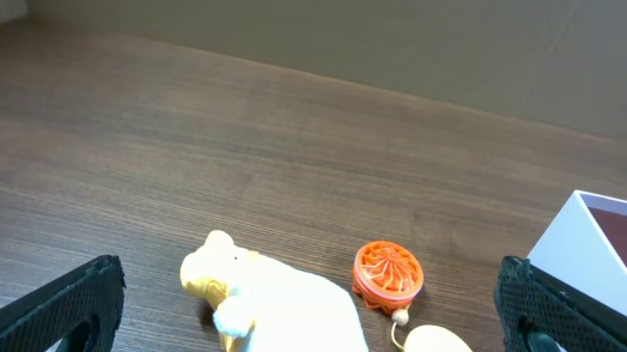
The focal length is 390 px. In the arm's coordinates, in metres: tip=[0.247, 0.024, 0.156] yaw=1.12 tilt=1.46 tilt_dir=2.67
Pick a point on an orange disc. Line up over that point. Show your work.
Orange disc: pixel (387, 267)
Where the gripper would land: below the picture
Gap right in the picture ≈ 0.082 m
Gap up in the picture ≈ 0.129 m
Picture right, in the arm's axes = (cos(yaw), sin(yaw)) = (cos(1.12), sin(1.12)) = (0.436, 0.900)
Picture up, in the arm's axes = (-sin(yaw), cos(yaw)) = (-0.900, 0.436)
Move = gap right * picture right + gap up * picture up = 0.082 * (0.436, 0.900) + 0.129 * (-0.900, 0.436) = (-0.080, 0.130) m
New position = tip + move = (0.247, 0.024) + (-0.080, 0.130) = (0.167, 0.154) m
Length of the move = sqrt((-0.080)^2 + 0.130^2) = 0.153 m
Lined up before moving (within 0.02 m)? 0.153 >= 0.02, so no
